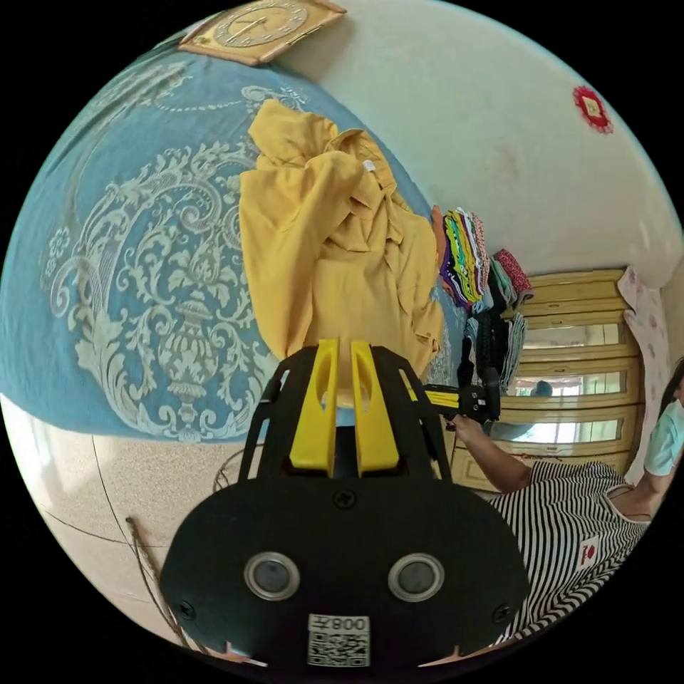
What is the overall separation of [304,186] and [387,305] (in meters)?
0.311

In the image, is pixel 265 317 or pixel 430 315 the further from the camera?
pixel 430 315

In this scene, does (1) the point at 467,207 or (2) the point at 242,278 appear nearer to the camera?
(2) the point at 242,278

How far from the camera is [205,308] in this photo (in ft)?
0.699

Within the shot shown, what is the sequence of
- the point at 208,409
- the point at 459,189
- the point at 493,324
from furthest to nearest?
the point at 493,324
the point at 459,189
the point at 208,409

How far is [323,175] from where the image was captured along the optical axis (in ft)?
0.856

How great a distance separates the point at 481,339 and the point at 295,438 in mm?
1307

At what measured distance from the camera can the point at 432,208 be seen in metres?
0.899

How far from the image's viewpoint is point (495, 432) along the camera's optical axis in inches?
51.62

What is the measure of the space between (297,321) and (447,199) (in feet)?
3.708

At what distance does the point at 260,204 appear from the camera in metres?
0.242

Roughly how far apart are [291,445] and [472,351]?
128.6cm

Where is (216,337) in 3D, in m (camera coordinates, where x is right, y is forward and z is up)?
(-0.159, 0.222, 0.013)

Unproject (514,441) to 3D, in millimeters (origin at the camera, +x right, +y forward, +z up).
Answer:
(1406, 1180, -768)

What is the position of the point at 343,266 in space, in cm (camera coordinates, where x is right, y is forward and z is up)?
(0.0, 34.9, 14.9)

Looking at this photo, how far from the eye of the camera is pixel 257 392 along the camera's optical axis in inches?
10.05

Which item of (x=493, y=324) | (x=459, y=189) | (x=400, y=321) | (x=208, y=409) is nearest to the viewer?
(x=208, y=409)

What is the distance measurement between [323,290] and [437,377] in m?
0.623

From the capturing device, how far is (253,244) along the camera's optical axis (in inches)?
9.55

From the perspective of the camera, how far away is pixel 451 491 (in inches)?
1.82

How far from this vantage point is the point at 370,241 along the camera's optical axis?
1.470 ft

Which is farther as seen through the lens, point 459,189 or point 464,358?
point 464,358

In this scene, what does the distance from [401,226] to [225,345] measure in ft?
1.943
